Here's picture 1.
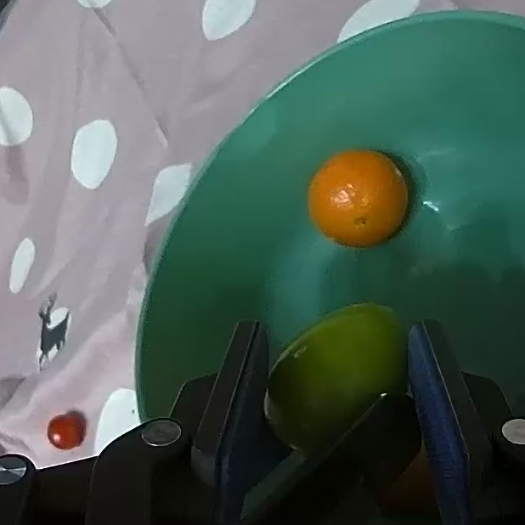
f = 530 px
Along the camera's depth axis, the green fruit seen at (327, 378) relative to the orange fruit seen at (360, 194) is closer.
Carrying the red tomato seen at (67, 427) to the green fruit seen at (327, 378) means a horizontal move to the right in the frame.
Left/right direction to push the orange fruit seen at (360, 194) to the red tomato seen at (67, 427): left.
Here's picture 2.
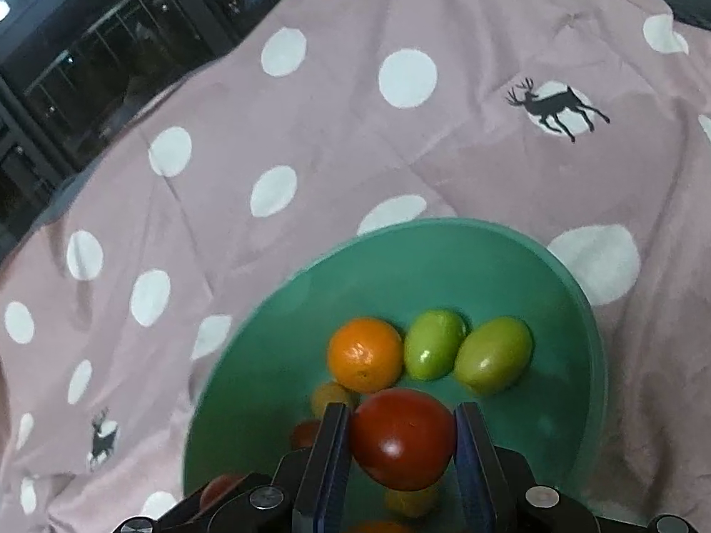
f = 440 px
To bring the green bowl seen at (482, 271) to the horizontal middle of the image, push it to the left.
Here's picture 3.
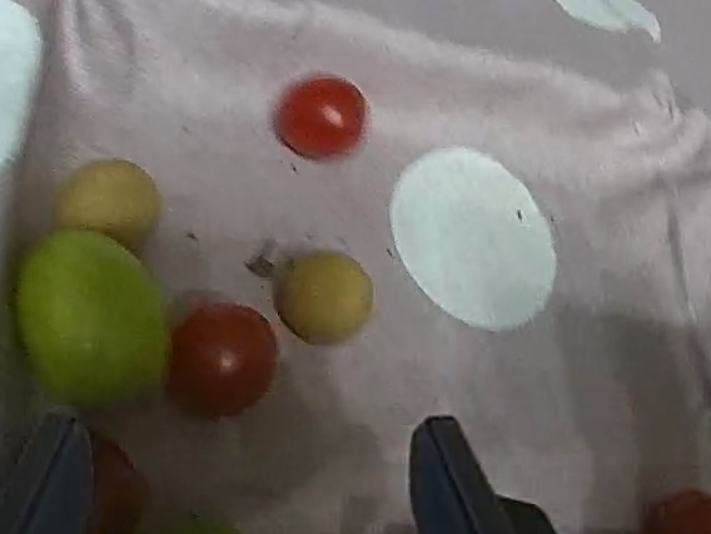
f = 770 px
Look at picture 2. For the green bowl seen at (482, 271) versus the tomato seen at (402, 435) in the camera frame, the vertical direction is up.
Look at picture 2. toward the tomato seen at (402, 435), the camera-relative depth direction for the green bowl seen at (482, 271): closer
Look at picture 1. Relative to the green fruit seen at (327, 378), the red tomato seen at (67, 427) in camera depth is farther.
